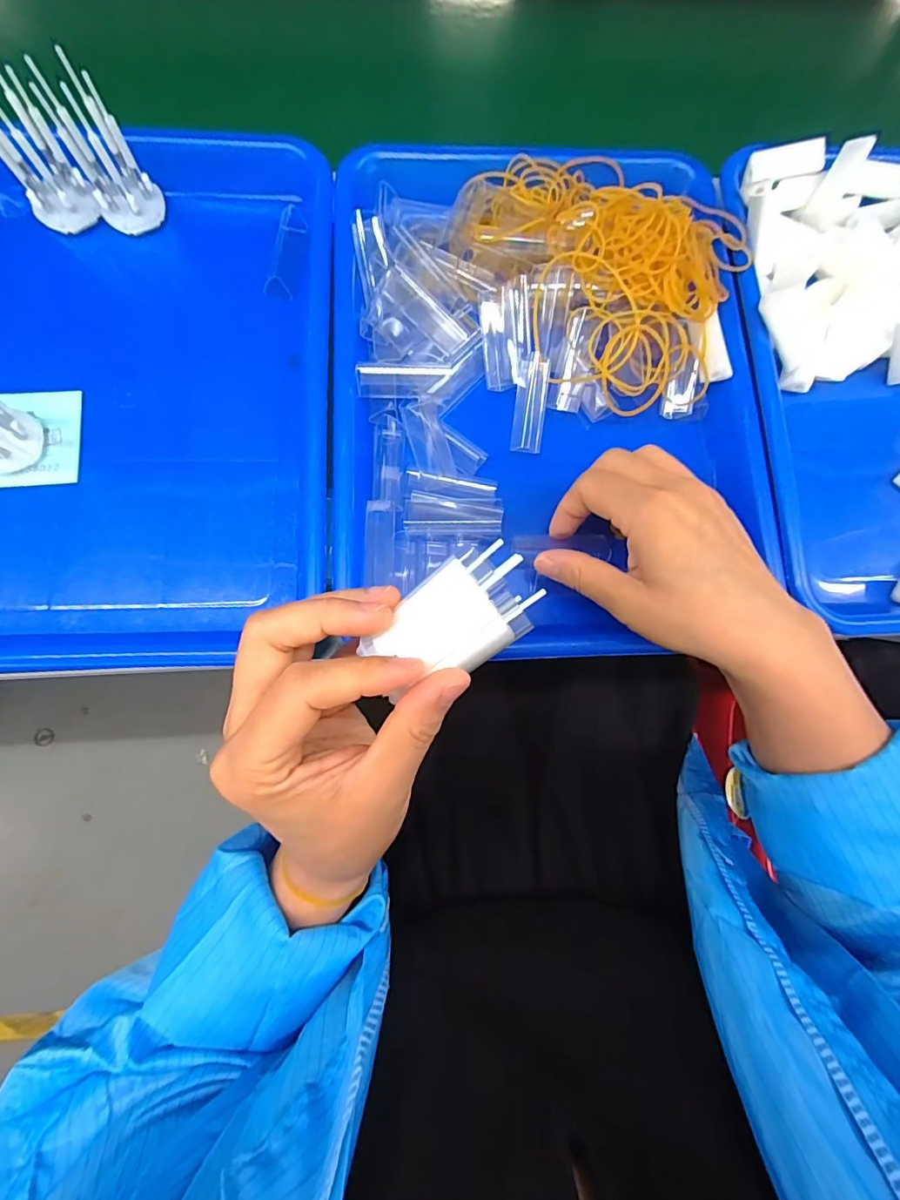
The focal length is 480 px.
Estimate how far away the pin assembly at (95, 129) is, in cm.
28.2
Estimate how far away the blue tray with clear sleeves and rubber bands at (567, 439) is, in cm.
29.8
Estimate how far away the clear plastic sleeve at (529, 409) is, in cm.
29.5
